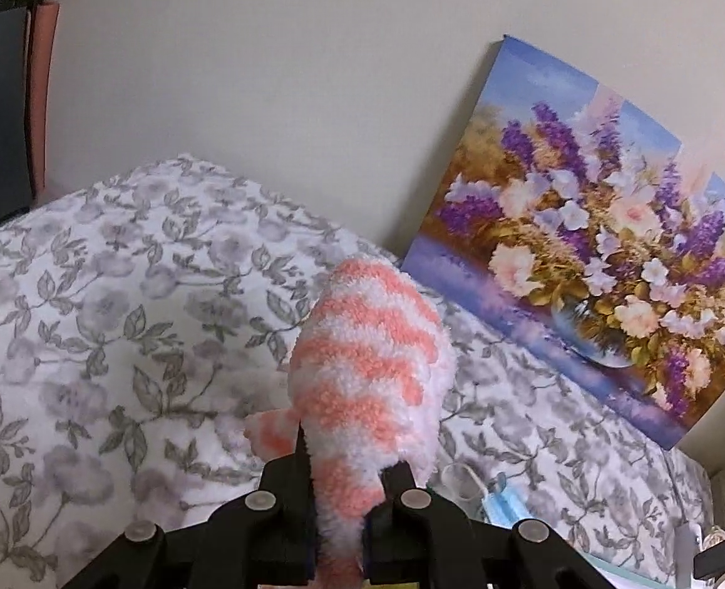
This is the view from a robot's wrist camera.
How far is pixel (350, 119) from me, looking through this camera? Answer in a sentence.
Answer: Pixel (350, 119) lies at roughly 58.2 centimetres from the camera.
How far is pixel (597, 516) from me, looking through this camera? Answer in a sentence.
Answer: Pixel (597, 516) lies at roughly 35.4 centimetres from the camera.
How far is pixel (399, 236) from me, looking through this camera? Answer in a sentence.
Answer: Pixel (399, 236) lies at roughly 63.6 centimetres from the camera.
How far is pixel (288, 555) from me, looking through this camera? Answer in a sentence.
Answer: Pixel (288, 555) lies at roughly 6.3 centimetres from the camera.
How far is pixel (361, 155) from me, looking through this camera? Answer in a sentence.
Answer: Pixel (361, 155) lies at roughly 60.2 centimetres from the camera.
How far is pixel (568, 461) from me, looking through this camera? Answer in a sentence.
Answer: Pixel (568, 461) lies at roughly 40.6 centimetres from the camera.
